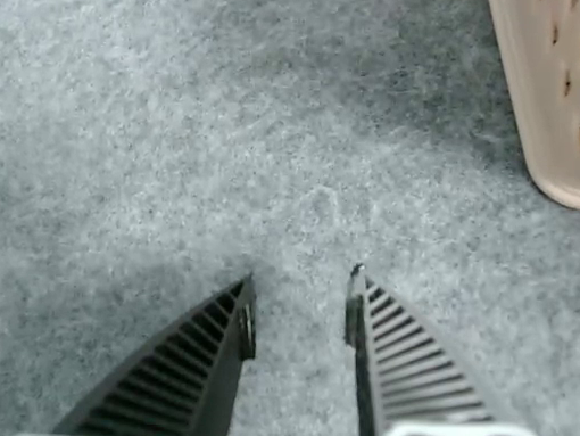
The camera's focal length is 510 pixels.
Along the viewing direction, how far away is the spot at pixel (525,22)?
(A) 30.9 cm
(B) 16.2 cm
(B)

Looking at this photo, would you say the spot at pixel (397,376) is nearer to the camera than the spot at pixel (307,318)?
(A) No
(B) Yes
(B)

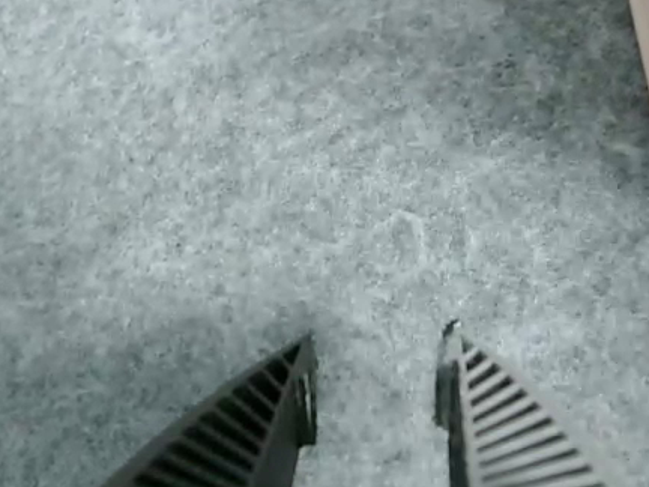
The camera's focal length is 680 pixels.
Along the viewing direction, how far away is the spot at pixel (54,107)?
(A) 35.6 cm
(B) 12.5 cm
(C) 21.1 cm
(C)

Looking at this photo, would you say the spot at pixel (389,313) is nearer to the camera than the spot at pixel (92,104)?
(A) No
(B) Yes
(B)

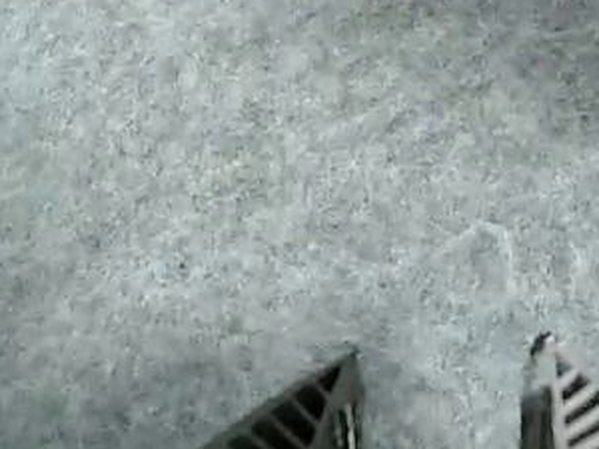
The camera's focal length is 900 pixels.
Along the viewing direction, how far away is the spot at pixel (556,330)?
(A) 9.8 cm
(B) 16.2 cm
(B)

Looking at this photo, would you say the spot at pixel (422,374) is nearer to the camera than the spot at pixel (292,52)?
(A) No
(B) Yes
(B)

